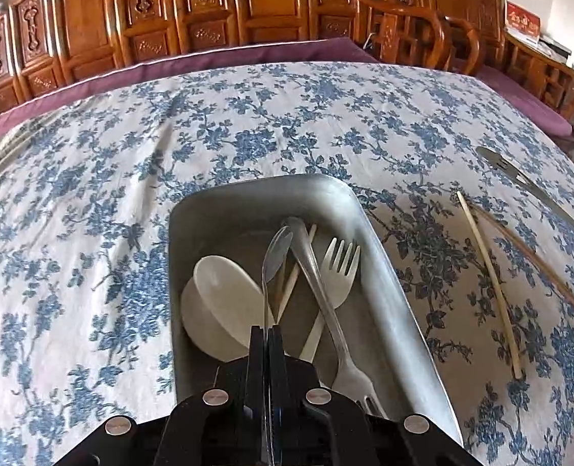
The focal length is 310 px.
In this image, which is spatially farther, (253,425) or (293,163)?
(293,163)

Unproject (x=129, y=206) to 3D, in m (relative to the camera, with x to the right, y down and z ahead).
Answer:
(-0.147, -0.028, 0.268)

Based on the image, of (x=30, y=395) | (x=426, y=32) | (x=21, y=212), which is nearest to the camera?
(x=30, y=395)

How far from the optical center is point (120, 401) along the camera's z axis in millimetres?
156

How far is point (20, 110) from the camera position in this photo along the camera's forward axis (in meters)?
0.807

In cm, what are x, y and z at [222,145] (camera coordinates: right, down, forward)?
(-7.1, -9.8, 33.4)

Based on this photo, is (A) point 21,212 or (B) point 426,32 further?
(B) point 426,32

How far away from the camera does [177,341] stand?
0.142m

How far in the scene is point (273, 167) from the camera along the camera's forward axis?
12.10 inches

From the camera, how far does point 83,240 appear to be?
0.242m

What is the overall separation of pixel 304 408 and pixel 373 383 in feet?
0.381

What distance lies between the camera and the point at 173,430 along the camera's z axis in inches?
2.39

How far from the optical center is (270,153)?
0.324 m

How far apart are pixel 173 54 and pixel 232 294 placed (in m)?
1.142

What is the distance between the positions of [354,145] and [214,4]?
0.977 meters

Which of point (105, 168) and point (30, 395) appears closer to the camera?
point (30, 395)

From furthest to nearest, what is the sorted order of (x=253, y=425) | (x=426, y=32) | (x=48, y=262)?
(x=426, y=32)
(x=48, y=262)
(x=253, y=425)

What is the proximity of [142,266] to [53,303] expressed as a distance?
8.6 cm

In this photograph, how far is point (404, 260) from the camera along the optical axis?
0.236m

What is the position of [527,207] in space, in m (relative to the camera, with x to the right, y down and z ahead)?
(0.287, -0.037, 0.291)

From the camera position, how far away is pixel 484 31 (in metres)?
1.042

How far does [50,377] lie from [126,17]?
120.5 centimetres

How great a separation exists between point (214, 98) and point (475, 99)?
0.486 meters
